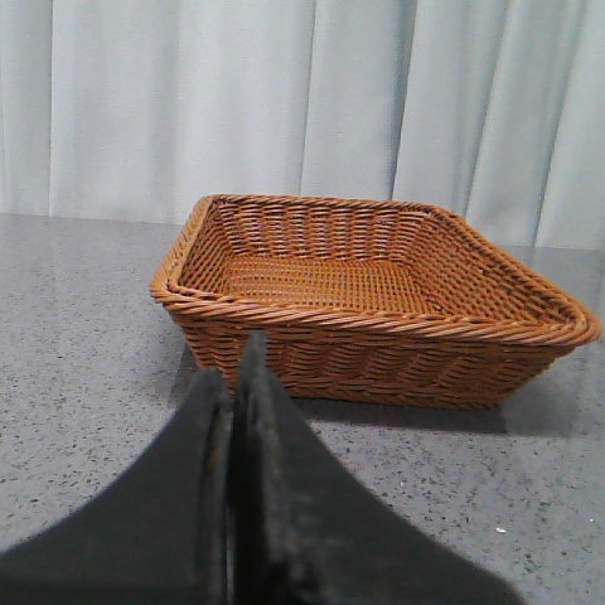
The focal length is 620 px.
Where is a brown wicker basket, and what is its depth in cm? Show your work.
Position in the image: (367, 333)
Edges: (150, 285), (596, 317)
Size in pixels = √((596 - 150)² + (317 - 285)²) = 447 px
Physical size ≈ 24.0 cm
Depth = focal length · physical size / size in pixels = 620 · 24.0 / 447 = 33.3 cm
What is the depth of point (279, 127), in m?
0.758
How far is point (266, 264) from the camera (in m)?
0.602
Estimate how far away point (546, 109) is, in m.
0.766
